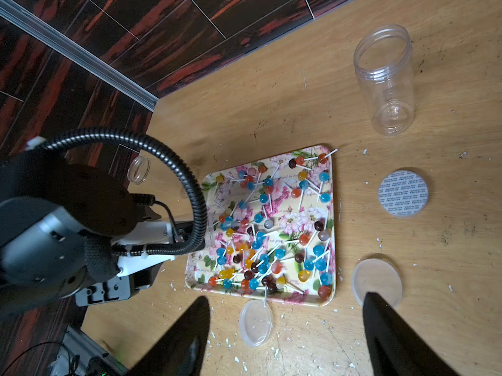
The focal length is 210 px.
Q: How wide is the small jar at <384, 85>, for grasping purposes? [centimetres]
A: 5.6 centimeters
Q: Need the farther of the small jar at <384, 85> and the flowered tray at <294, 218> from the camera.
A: The flowered tray is the farther one.
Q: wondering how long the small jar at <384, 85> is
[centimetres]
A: Roughly 12.0 centimeters at its longest.
